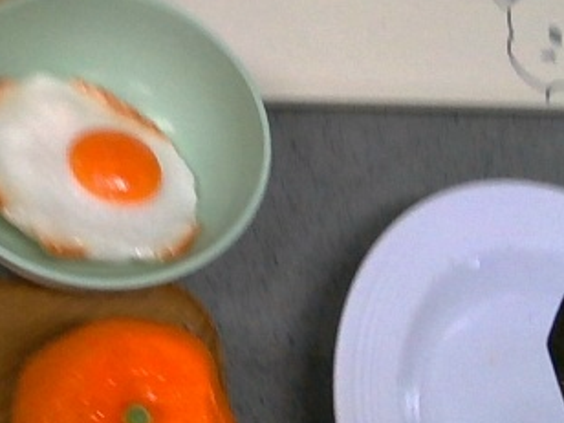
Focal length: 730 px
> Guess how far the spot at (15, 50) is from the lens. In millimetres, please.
292 millimetres
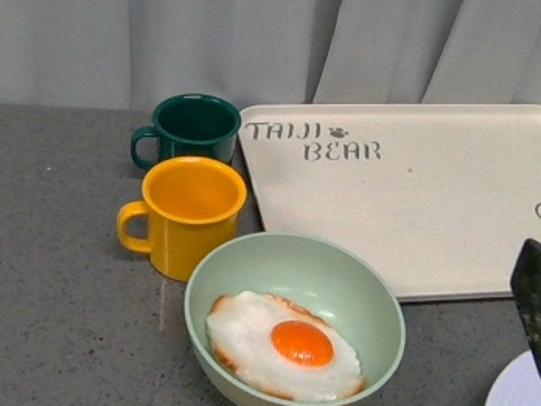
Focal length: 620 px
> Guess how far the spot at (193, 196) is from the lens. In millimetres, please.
485 millimetres
